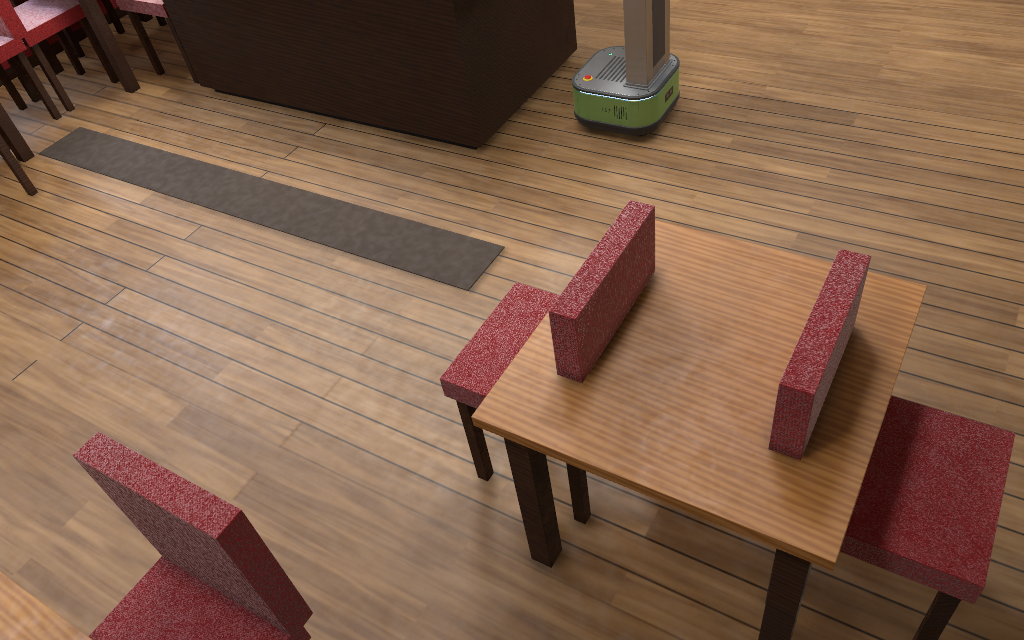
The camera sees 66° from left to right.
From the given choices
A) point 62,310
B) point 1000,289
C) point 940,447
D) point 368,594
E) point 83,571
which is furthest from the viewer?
point 62,310

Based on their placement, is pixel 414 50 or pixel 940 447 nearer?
pixel 940 447

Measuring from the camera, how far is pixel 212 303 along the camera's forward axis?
345.2 centimetres

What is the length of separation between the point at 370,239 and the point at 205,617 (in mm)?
2057

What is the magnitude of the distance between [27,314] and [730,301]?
3137 mm

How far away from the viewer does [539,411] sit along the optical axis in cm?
187.1

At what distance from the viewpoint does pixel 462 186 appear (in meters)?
3.82

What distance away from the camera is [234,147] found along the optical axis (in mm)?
4370

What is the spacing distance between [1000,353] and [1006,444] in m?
0.98

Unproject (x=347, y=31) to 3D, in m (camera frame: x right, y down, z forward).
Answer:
(-0.804, -1.410, 3.879)

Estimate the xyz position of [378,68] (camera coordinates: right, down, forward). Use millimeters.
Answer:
(-663, -1249, 3942)

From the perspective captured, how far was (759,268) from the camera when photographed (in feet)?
6.93

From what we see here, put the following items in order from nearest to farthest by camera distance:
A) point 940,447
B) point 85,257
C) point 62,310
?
1. point 940,447
2. point 62,310
3. point 85,257

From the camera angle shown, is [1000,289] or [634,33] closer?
[1000,289]

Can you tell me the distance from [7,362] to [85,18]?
8.421 ft

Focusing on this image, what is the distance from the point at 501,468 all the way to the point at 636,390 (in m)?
0.90

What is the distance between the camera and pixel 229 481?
2761mm

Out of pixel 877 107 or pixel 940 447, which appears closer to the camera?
pixel 940 447

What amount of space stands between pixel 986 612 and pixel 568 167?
8.153 ft

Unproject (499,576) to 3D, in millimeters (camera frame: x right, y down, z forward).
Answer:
(-37, 769, 2379)

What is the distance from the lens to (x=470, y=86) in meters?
3.73

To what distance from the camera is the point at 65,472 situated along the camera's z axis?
288.7cm

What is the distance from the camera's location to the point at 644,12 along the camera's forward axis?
3490 mm
